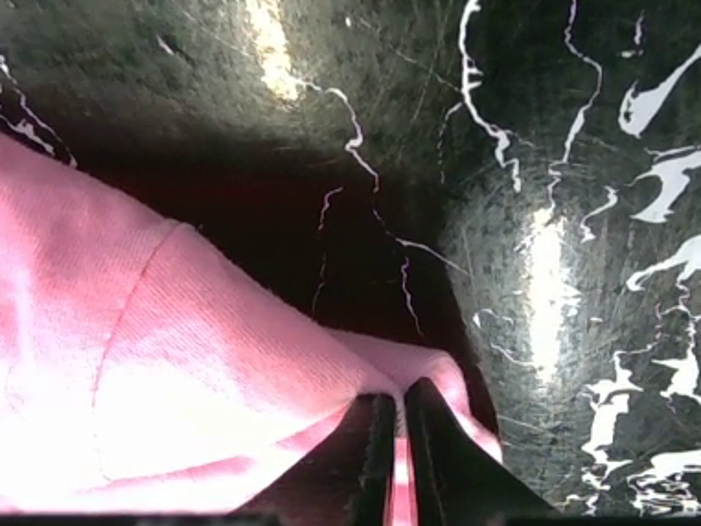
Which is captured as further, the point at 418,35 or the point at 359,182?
the point at 359,182

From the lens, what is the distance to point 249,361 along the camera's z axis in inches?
5.19

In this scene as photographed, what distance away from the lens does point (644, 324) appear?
0.142 meters

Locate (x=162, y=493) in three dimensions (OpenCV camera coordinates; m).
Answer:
(-0.043, 0.053, 0.165)

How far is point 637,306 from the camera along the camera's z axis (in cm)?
13.8

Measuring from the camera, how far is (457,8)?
10.0cm

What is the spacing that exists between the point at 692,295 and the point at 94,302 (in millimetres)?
110

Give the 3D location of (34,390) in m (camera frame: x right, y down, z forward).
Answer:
(-0.059, 0.024, 0.138)

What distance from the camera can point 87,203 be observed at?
0.133 metres

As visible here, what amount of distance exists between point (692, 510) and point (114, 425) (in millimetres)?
159

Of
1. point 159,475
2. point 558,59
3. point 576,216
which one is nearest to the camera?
point 558,59

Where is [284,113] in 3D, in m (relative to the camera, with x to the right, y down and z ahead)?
(-0.011, -0.024, 0.120)

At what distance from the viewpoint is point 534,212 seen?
125 mm

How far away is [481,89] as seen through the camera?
109 millimetres

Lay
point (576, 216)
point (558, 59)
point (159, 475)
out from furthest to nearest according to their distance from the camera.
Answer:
point (159, 475) → point (576, 216) → point (558, 59)

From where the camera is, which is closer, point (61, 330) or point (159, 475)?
point (61, 330)

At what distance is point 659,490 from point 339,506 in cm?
14.6

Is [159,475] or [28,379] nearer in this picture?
[28,379]

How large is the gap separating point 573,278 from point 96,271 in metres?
0.087

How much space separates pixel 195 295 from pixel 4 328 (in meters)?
0.035

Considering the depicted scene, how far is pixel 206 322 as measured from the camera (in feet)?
0.432

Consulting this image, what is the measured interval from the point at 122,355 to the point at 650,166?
0.317ft

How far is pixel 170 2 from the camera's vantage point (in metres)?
0.109
